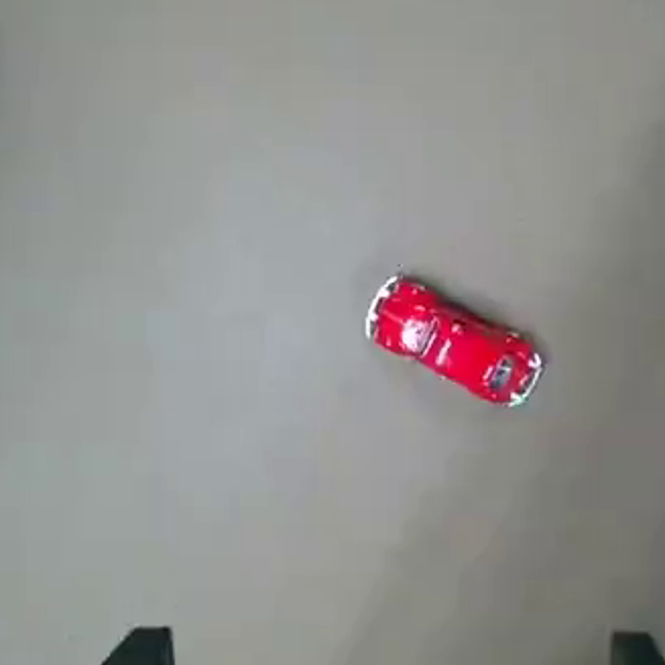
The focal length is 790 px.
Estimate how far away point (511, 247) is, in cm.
51.3
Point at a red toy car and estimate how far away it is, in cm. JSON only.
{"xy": [487, 358], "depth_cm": 49.8}
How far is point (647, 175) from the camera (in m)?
0.50
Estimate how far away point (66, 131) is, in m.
0.51
